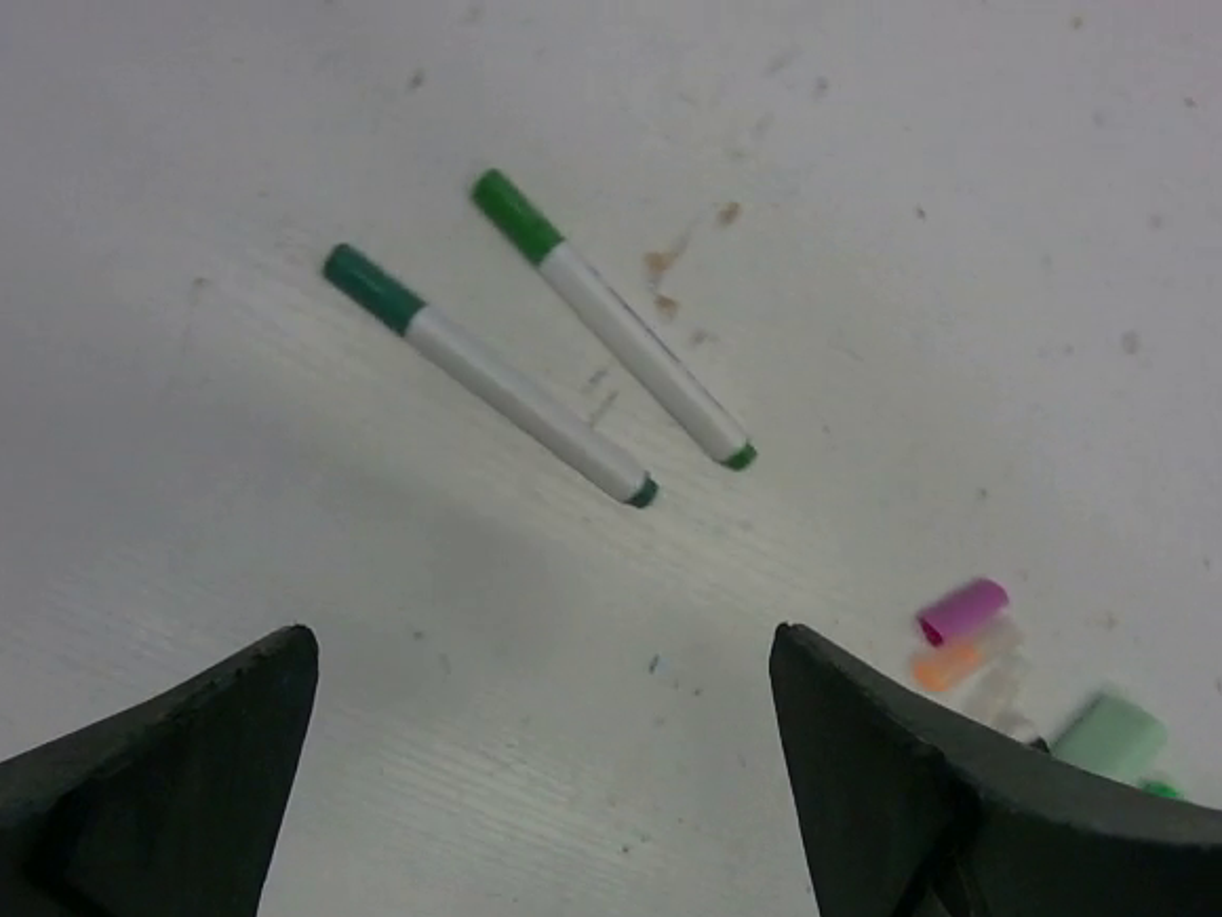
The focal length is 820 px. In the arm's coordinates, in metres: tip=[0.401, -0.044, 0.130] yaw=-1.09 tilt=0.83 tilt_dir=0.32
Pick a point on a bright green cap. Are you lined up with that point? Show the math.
Bright green cap: pixel (531, 232)
Going straight down, the gripper lands at: (502, 577)
Gap right in the picture ≈ 0.008 m
Gap up in the picture ≈ 0.106 m
Picture right, in the arm's axes = (cos(yaw), sin(yaw)) = (cos(-1.09), sin(-1.09)) = (0.462, -0.887)
Picture up, in the arm's axes = (-sin(yaw), cos(yaw)) = (0.887, 0.462)
Move = gap right × picture right + gap up × picture up = 0.008 × (0.462, -0.887) + 0.106 × (0.887, 0.462) = (0.098, 0.042) m
Target = tip + move = (0.401, -0.044) + (0.098, 0.042) = (0.499, -0.002) m
Distance to move = √(0.098² + 0.042²) = 0.107 m
Lined up (within 0.02 m)? 0.107 ≥ 0.02, so no
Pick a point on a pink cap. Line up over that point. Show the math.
Pink cap: pixel (949, 620)
Going straight down, the gripper lands at: (502, 577)
Gap right in the picture ≈ 0.157 m
Gap up in the picture ≈ -0.017 m
Picture right, in the arm's axes = (cos(yaw), sin(yaw)) = (cos(-1.09), sin(-1.09)) = (0.462, -0.887)
Picture up, in the arm's axes = (-sin(yaw), cos(yaw)) = (0.887, 0.462)
Move = gap right × picture right + gap up × picture up = 0.157 × (0.462, -0.887) + (-0.017) × (0.887, 0.462) = (0.057, -0.147) m
Target = tip + move = (0.401, -0.044) + (0.057, -0.147) = (0.458, -0.191) m
Distance to move = √(0.057² + (-0.147)²) = 0.158 m
Lined up before the move (within 0.02 m)? 0.158 ≥ 0.02, so no
